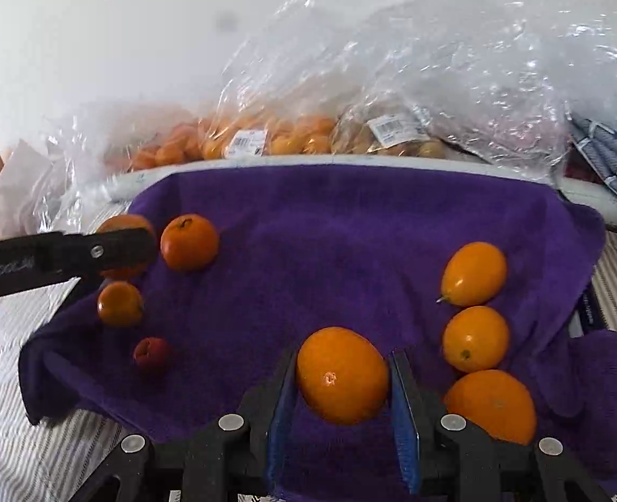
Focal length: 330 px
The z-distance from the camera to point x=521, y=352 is 5.2 inches.
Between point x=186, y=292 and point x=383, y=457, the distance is 6.4 inches.
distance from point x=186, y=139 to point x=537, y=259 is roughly 16.1 inches
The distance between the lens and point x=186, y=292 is 8.5 inches.
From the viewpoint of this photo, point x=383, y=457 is 4.6 inches away.
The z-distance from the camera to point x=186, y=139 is 15.7 inches.
